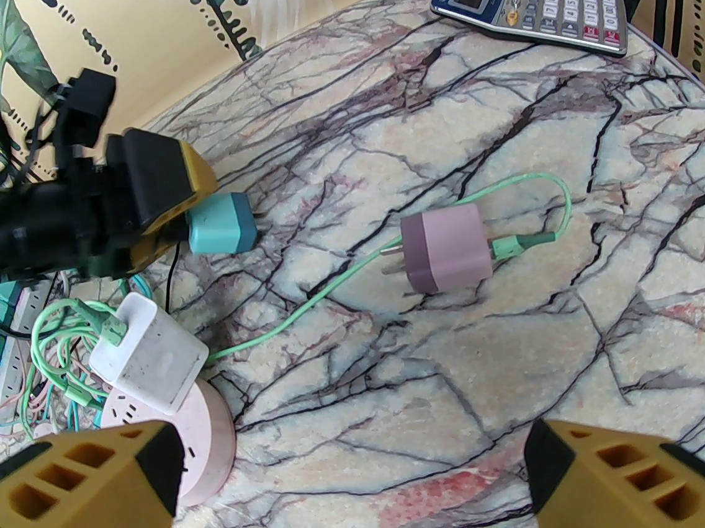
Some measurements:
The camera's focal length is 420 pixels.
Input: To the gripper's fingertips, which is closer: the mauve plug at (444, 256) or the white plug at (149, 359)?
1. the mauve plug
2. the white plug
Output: 1.
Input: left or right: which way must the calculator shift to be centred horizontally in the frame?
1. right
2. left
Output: 2.
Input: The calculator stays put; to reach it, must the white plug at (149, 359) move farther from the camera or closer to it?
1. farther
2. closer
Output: 1.
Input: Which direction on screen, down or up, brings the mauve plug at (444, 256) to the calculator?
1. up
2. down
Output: 1.
